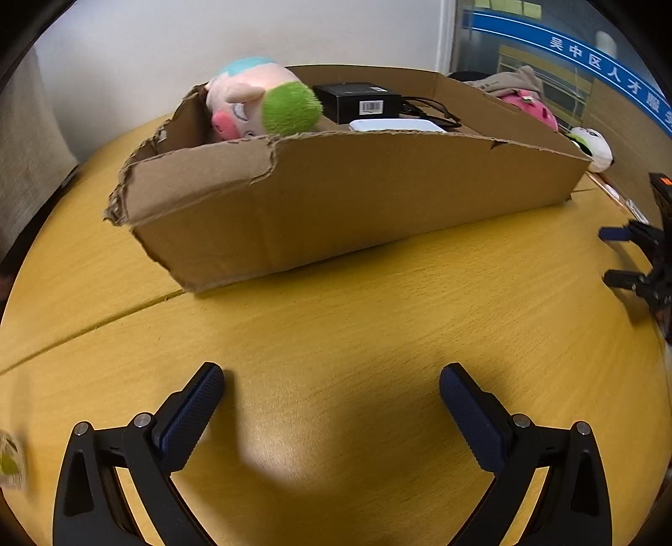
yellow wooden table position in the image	336,336
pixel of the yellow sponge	not visible
